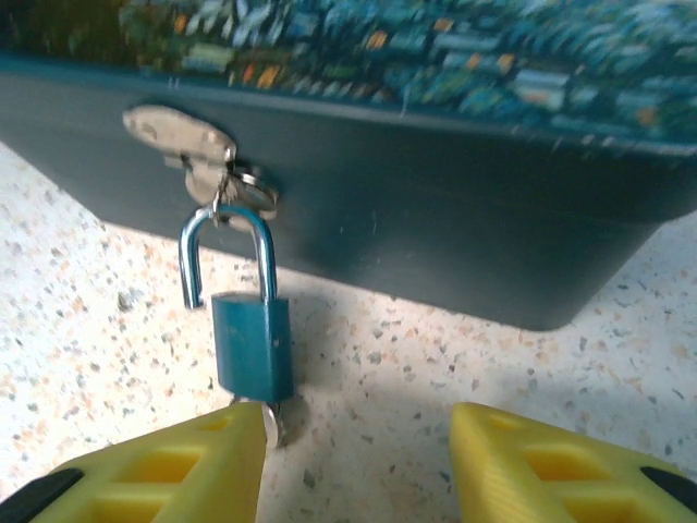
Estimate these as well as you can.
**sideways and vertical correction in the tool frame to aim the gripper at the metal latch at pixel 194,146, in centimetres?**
The alignment correction needed for the metal latch at pixel 194,146 in the gripper's own frame is 3.1 centimetres left and 5.7 centimetres up.

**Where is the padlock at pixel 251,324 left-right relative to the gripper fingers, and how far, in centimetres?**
For the padlock at pixel 251,324: 2.5 centimetres left.

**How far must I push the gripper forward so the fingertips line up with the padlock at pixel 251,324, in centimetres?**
Approximately 1.6 centimetres.

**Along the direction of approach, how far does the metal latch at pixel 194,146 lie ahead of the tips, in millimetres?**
That'd be 15 millimetres.

